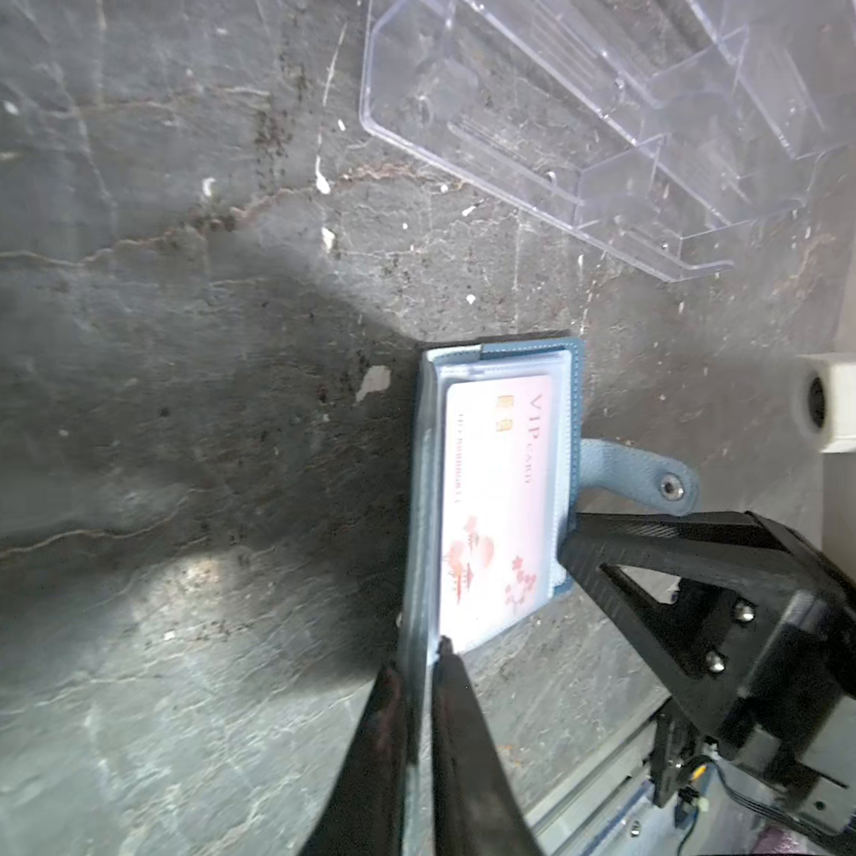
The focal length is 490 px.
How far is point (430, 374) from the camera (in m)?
0.146
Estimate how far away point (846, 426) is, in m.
0.160
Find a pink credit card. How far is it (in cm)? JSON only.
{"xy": [501, 416], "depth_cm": 16.4}
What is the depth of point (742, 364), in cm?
34.9
